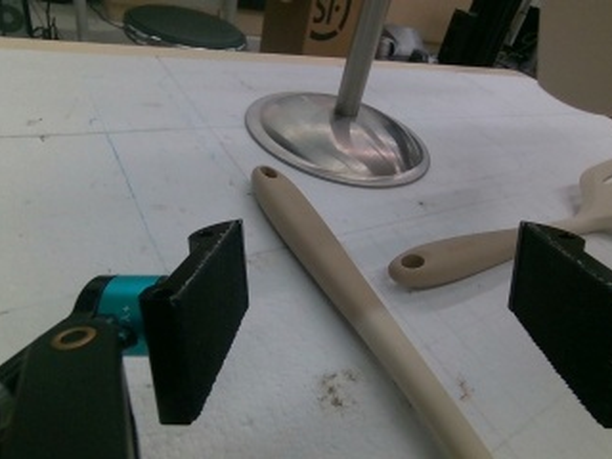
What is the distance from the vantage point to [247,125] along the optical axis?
309 millimetres

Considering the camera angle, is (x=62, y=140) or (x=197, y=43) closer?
(x=62, y=140)

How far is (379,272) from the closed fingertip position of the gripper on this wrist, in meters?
0.11

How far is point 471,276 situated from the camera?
0.746 ft

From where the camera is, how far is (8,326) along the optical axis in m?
0.15

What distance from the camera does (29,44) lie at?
33.8 cm

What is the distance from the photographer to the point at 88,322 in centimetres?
7.0

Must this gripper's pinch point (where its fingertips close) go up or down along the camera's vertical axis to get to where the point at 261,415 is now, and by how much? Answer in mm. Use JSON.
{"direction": "down", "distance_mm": 58}

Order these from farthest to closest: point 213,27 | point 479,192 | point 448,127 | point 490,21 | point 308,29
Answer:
point 490,21, point 308,29, point 213,27, point 448,127, point 479,192

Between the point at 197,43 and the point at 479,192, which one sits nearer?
the point at 479,192

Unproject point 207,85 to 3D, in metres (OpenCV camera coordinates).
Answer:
(-0.081, -0.120, 0.352)

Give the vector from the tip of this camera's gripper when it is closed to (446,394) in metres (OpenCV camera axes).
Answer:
(0.032, 0.053, 0.035)

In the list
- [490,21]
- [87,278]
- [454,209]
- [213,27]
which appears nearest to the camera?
[87,278]

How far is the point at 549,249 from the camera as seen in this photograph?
85 millimetres

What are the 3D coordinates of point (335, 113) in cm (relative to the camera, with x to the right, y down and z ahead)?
(2.5, -9.6, 34.2)

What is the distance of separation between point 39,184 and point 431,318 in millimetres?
204

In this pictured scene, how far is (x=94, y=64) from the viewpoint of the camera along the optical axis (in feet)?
1.11

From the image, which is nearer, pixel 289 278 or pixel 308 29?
pixel 289 278

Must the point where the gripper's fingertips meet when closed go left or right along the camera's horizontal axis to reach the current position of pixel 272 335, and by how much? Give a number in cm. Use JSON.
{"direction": "left", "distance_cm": 3.3}

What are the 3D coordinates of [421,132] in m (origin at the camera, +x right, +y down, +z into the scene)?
(0.106, -0.088, 0.373)

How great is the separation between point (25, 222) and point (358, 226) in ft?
0.53

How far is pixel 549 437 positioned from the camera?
0.16 meters

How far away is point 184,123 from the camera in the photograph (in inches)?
11.55

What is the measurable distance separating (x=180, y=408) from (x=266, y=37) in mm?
1983

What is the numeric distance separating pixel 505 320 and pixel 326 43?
5.755 feet

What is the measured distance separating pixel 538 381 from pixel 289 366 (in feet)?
0.37

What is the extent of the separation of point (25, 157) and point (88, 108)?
6.7 cm
